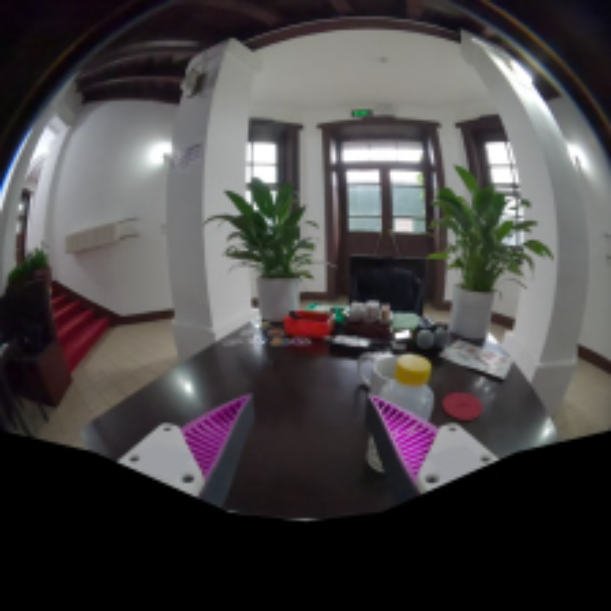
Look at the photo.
From where the picture was taken, the white pot @ (470, 312) is about 0.61 m away.
Between the dark table @ (274, 410) and the dark-framed door @ (383, 197), the one lying at greater depth is the dark-framed door.
When the yellow cup @ (413, 369) and the small green sign @ (366, 113) are compared by camera distance, the farther is the small green sign.
